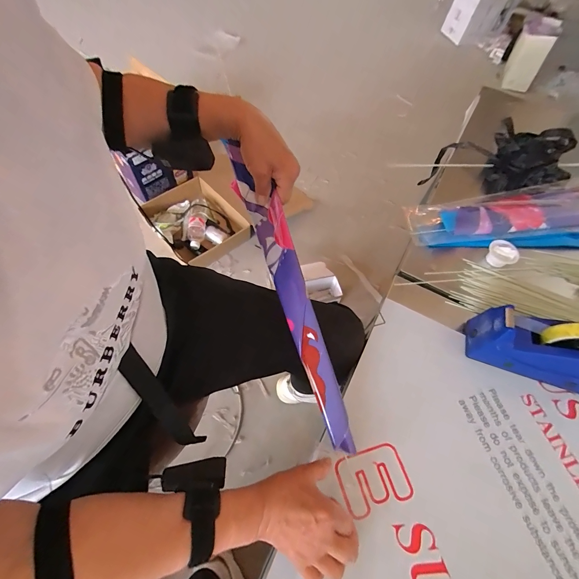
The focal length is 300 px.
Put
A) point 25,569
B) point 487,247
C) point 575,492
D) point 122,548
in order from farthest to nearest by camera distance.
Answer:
point 487,247, point 575,492, point 122,548, point 25,569

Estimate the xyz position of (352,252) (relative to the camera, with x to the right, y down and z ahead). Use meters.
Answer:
(0.237, -0.140, 1.110)

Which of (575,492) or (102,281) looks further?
(575,492)

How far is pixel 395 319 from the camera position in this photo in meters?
0.517

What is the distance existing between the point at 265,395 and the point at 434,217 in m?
0.642

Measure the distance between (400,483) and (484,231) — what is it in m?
0.477

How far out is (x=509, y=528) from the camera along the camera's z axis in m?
0.380

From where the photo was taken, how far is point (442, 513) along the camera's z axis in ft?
1.258

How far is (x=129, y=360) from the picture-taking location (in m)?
0.312

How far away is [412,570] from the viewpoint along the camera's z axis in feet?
1.165

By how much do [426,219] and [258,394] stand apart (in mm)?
641

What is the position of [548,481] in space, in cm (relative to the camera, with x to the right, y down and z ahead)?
(35.8, 26.5, 40.8)

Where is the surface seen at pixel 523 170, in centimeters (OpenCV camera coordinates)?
(50.5, -25.6, 63.8)

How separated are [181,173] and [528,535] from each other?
4.396 feet

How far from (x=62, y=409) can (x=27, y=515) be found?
128mm

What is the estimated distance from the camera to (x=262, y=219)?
16.53 inches

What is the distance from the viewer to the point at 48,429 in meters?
0.181

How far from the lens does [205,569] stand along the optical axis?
0.588 meters

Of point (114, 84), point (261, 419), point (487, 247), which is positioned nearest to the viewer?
point (114, 84)

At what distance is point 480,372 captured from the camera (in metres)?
0.476

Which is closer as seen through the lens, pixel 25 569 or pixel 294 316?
pixel 25 569

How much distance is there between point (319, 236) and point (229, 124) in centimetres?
81.2

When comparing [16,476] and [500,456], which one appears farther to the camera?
[500,456]
